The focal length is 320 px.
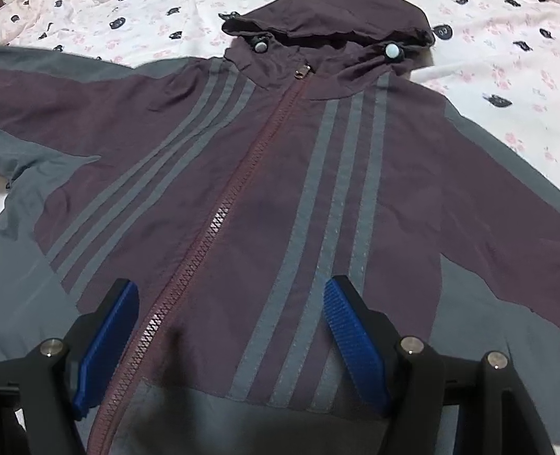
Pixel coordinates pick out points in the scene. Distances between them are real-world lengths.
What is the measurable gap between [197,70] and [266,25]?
107mm

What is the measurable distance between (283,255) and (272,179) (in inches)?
2.07

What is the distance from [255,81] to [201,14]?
0.864 feet

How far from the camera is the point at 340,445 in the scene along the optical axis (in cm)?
11.7

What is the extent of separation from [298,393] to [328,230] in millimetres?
86

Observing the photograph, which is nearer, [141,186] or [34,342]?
[34,342]

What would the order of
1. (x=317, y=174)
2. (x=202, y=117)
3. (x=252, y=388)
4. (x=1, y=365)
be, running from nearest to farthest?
(x=1, y=365) < (x=252, y=388) < (x=317, y=174) < (x=202, y=117)

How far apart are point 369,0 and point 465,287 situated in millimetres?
324

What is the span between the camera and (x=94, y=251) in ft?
0.558

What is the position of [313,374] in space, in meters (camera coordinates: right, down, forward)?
(0.017, 0.066, 0.134)

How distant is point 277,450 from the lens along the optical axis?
11.7 cm

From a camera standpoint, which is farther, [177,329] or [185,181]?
[185,181]

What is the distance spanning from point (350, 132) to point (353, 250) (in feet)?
0.292

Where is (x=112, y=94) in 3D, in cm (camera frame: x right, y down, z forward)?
(-15.4, -12.4, 25.2)

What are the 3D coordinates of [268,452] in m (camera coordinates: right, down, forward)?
(-0.001, 0.099, 0.117)

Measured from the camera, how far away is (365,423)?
12.0 centimetres

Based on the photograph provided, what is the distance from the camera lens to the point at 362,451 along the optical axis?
0.114 metres

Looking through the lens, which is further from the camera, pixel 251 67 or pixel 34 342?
pixel 251 67

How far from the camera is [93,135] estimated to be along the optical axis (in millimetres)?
238

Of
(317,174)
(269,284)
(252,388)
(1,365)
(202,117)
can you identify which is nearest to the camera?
(1,365)

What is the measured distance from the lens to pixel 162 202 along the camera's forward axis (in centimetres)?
19.2

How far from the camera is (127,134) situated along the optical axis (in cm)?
24.1

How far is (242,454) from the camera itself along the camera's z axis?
0.117 metres
